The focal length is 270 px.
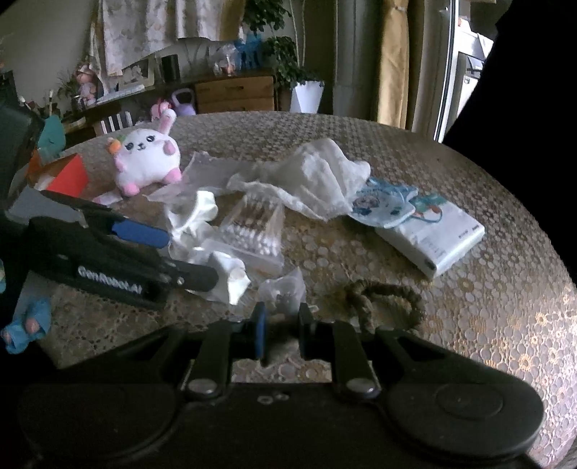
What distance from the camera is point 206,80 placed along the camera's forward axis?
4.612ft

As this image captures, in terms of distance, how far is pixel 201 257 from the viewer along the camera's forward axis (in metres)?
0.222

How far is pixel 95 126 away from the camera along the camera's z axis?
1.504 metres

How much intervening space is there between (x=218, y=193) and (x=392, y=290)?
0.243 metres

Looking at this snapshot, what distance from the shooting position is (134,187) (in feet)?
1.102

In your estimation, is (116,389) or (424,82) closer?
(116,389)

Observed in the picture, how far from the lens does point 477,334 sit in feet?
0.581

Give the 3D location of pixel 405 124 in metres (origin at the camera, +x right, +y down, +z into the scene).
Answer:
(0.732, -0.729, 1.376)

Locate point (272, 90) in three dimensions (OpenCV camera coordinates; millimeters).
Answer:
(-67, -967, 1473)

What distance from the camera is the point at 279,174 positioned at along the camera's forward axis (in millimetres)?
319

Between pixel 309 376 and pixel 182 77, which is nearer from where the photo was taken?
pixel 309 376

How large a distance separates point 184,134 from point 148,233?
426 mm

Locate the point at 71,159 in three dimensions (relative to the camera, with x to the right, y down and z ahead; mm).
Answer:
(-378, -155, 350)

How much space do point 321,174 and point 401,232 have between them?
0.109 meters

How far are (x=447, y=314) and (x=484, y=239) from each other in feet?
0.472

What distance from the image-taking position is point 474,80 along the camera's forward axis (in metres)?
1.063

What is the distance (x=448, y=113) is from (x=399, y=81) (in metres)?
0.348

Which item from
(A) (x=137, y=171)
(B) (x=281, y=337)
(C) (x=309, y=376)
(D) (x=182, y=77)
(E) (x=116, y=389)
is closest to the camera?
(E) (x=116, y=389)

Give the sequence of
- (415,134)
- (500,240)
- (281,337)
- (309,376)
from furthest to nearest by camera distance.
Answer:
(415,134)
(500,240)
(309,376)
(281,337)

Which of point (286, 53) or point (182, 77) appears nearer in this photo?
point (286, 53)

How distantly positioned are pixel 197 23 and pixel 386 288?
6.225 feet

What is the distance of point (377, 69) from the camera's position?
1.214 metres

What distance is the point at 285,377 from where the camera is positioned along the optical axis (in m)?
0.168
